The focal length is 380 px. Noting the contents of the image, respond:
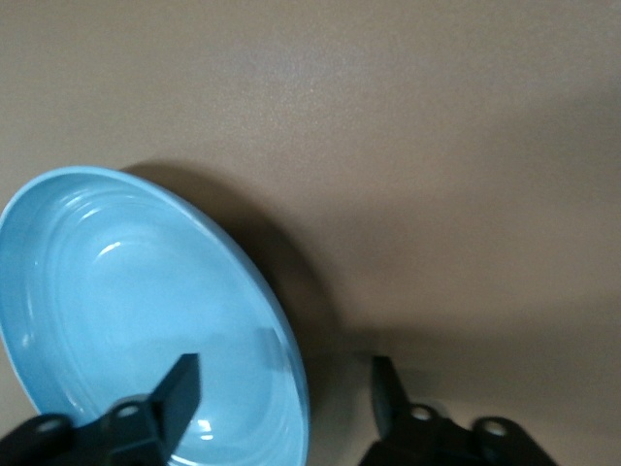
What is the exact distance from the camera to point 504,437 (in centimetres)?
9.8

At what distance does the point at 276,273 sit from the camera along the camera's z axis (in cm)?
16.2

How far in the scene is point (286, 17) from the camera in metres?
0.132

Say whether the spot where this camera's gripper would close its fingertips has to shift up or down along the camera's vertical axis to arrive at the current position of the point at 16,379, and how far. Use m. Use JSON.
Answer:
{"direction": "down", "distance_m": 0.050}

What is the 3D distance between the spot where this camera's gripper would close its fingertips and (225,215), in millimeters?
74

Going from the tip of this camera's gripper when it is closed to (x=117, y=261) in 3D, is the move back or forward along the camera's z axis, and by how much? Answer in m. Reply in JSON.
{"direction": "forward", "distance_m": 0.029}

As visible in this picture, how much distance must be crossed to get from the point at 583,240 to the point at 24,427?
17.1 cm

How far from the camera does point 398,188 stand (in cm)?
13.3

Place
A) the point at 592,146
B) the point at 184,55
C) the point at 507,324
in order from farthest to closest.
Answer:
the point at 184,55 → the point at 507,324 → the point at 592,146

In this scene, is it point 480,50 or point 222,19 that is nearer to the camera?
point 480,50

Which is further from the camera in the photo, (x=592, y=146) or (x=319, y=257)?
(x=319, y=257)

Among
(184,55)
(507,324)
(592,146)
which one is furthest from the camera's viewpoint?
(184,55)

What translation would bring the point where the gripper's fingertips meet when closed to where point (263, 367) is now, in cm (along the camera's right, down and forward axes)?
(-1.2, 0.1, 0.6)

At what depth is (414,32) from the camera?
118 millimetres

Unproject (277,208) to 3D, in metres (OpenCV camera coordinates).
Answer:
(-0.014, -0.011, 0.153)

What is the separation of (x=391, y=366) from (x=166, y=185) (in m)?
0.125

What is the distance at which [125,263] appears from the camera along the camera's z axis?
0.190m

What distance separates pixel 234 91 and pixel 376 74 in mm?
57

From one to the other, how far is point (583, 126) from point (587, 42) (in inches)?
0.88

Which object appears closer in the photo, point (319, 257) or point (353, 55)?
point (353, 55)

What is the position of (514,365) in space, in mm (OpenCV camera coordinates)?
(72, 47, 134)

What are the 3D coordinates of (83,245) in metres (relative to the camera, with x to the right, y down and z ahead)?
(-0.122, 0.006, 0.198)

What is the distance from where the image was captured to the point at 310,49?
0.132 meters

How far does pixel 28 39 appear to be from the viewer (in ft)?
0.602

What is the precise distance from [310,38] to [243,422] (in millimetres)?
175

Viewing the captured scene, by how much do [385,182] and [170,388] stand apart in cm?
10.3

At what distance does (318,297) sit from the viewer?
0.157 meters
